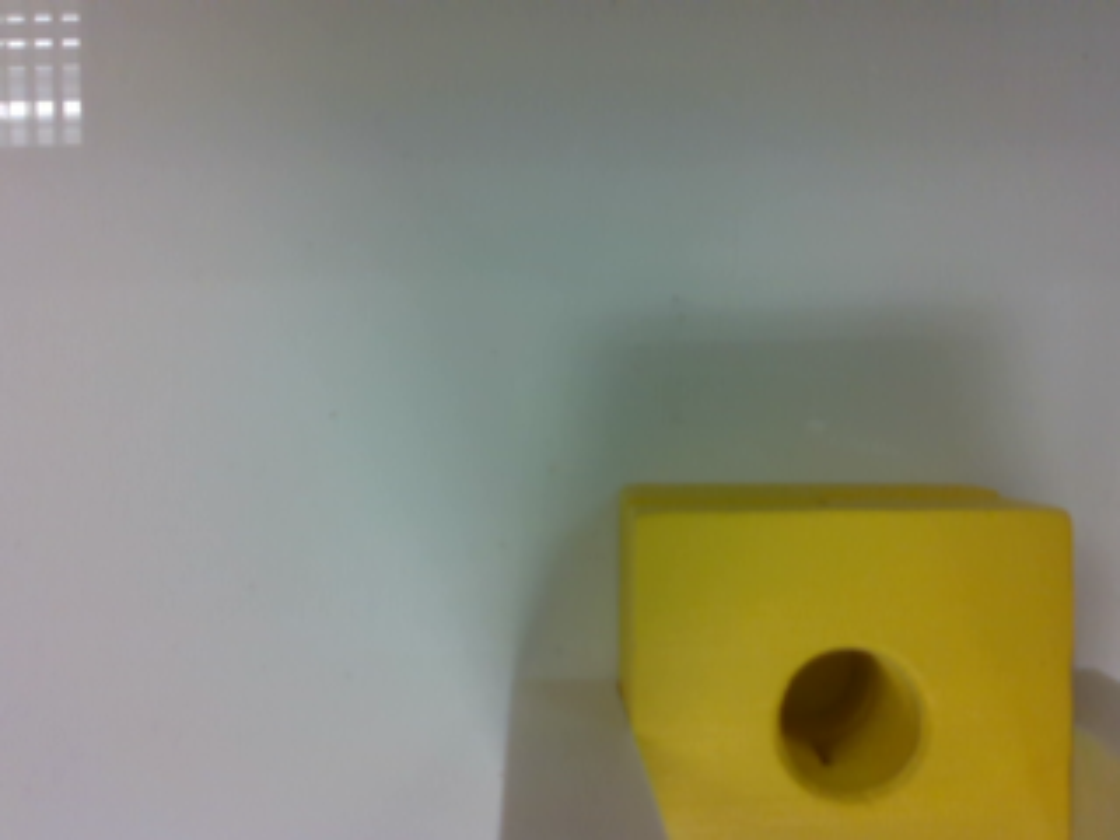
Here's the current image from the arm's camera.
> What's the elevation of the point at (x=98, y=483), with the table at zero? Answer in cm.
Its height is 0.0 centimeters.
